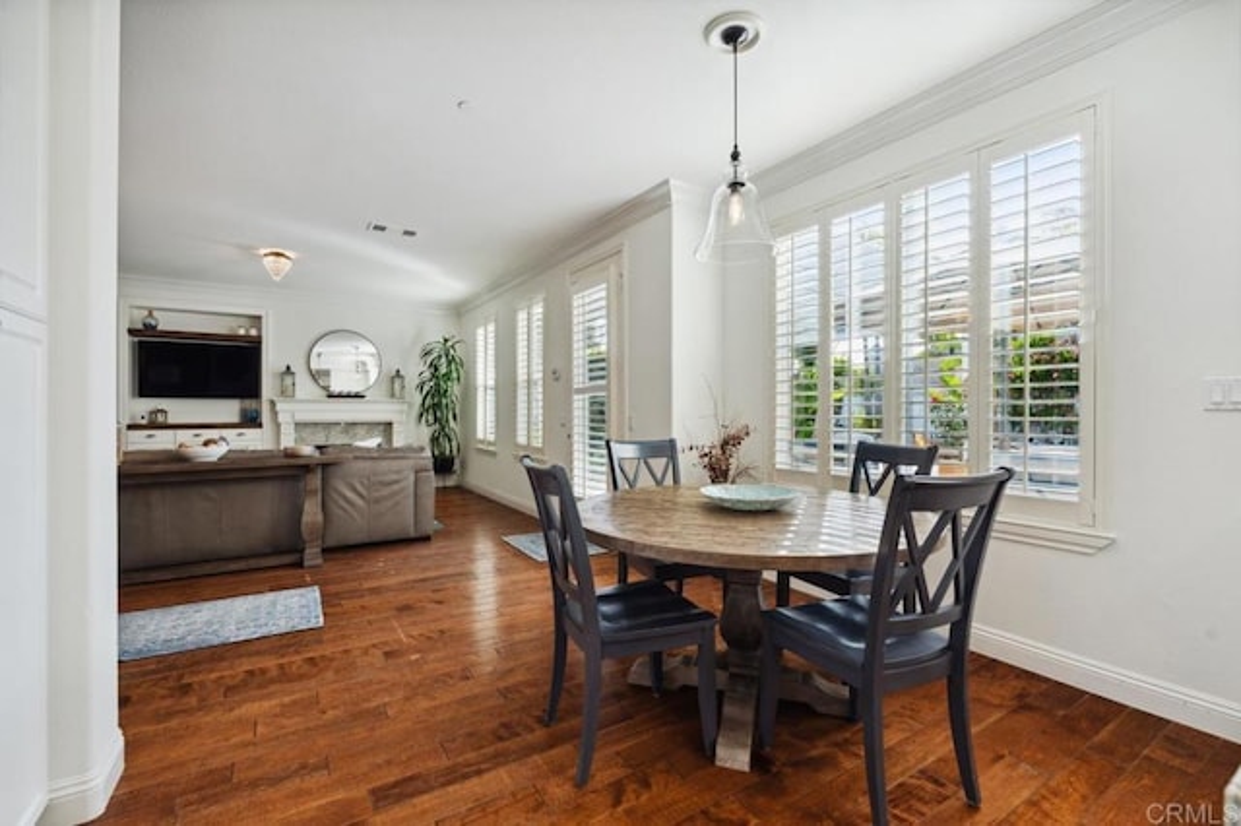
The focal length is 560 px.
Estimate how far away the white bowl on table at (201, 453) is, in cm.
371.9
